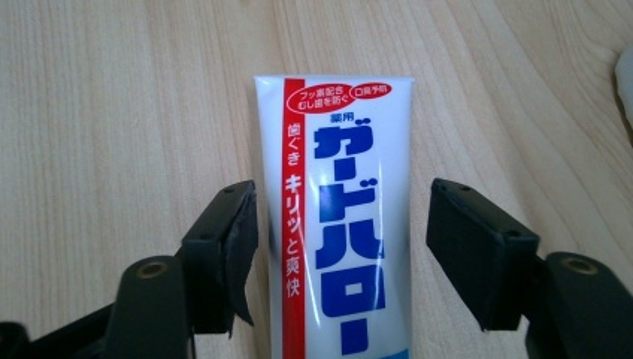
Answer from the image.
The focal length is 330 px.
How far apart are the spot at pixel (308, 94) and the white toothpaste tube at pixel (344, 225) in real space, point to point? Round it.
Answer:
5 centimetres.
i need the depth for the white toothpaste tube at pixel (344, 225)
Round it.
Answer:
10 centimetres.
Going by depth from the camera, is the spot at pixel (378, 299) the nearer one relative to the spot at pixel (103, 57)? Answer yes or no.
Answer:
Yes.
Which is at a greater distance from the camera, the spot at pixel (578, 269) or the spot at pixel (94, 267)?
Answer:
The spot at pixel (94, 267).
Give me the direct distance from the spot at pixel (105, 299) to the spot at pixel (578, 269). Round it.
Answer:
14 centimetres.
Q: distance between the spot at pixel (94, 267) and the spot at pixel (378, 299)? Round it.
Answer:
10 centimetres.
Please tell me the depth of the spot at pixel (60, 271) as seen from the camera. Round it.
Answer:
12 centimetres.
